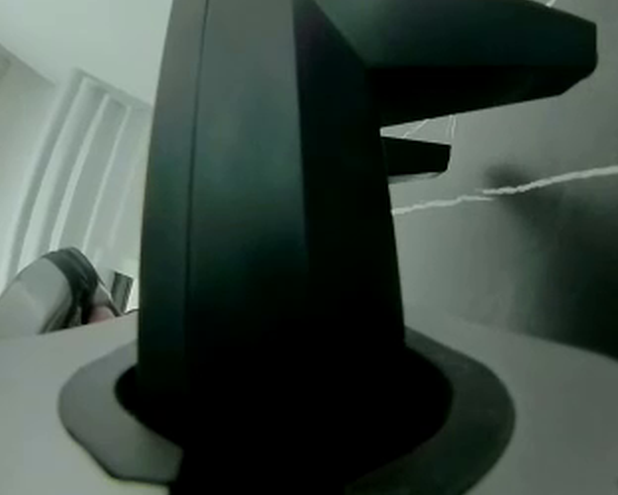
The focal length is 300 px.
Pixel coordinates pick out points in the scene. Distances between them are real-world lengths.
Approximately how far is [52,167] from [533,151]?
1837 millimetres

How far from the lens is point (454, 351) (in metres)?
0.079

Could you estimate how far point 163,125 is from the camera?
0.194 ft

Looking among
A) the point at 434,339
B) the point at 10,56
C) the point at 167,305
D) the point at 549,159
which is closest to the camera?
the point at 167,305

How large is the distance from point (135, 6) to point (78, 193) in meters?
1.333

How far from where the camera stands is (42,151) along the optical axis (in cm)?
110.1

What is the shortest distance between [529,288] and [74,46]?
1608 mm

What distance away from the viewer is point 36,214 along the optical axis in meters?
1.214

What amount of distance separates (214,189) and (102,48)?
140.1cm

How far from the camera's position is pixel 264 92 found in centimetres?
6.2

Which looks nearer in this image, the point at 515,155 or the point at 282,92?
the point at 282,92

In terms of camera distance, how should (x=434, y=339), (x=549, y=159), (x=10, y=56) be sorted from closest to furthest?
(x=434, y=339), (x=549, y=159), (x=10, y=56)

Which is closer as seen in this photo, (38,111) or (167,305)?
(167,305)

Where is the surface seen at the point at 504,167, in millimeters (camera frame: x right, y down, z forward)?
(98, -34, 133)

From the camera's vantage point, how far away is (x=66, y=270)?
103 millimetres

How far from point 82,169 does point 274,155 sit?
1981 millimetres

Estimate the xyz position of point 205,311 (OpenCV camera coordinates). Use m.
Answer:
(-0.021, 0.014, 0.061)

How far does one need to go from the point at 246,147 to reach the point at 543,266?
0.402 ft

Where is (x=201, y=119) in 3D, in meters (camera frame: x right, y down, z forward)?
(-0.024, -0.028, 0.060)

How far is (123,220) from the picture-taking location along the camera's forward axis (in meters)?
1.704

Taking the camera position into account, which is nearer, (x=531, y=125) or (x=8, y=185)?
(x=531, y=125)

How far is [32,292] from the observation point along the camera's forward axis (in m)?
0.095

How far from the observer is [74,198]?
147.6cm
